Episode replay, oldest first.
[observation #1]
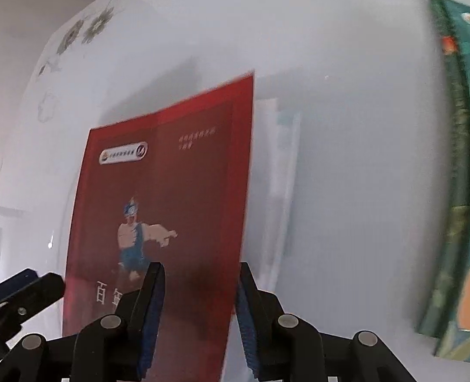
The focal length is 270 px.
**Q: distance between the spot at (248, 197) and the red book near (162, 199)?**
They're about 0.048 meters apart.

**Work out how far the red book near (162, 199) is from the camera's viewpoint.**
I'd estimate 0.140 meters.

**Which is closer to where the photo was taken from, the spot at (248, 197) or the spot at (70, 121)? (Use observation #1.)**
The nearer one is the spot at (248, 197).

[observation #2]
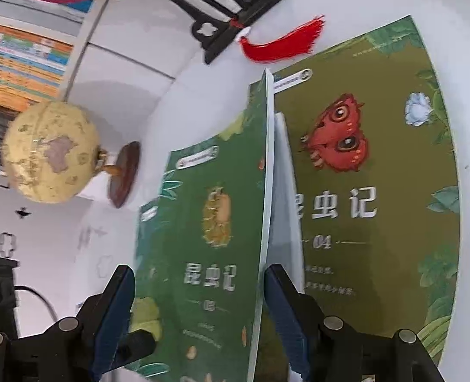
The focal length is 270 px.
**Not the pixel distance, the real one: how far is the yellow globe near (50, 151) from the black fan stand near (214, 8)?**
0.310 meters

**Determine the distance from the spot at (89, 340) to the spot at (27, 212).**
roughly 1.872 meters

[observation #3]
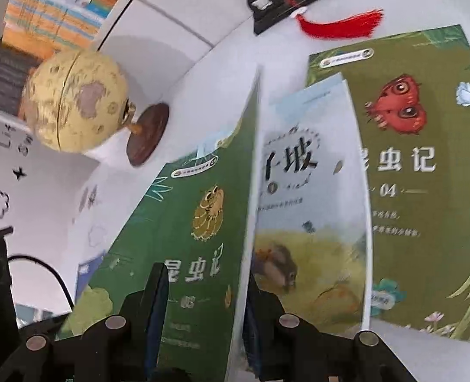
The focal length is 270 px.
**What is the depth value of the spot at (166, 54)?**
Somewhere near 0.436 meters.

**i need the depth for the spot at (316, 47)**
Roughly 0.244 meters from the viewpoint.

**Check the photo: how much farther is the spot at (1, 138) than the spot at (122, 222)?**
That's about 0.825 meters.

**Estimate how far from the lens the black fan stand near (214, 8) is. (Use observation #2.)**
Its depth is about 0.268 meters.

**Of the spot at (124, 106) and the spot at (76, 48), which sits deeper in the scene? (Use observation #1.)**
Looks like the spot at (76, 48).

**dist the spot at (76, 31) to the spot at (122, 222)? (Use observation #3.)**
0.398 meters

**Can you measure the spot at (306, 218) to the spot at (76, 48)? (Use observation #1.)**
That's roughly 0.432 meters.

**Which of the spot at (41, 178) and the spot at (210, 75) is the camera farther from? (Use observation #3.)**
It's the spot at (41, 178).

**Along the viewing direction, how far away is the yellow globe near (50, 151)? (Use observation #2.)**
Estimated at 0.328 meters.

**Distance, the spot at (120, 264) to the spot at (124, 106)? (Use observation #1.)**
Around 0.152 meters.

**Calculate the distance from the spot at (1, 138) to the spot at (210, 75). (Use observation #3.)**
I get 1.762 meters.

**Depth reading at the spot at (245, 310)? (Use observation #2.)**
Roughly 0.142 meters.

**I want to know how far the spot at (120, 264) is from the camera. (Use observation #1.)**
I'd estimate 0.150 meters.

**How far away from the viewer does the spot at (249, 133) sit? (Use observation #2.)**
0.188 meters or so.

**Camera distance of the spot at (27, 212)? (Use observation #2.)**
It's about 1.377 meters away.

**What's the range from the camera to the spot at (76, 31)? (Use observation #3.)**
I'd estimate 0.391 meters.

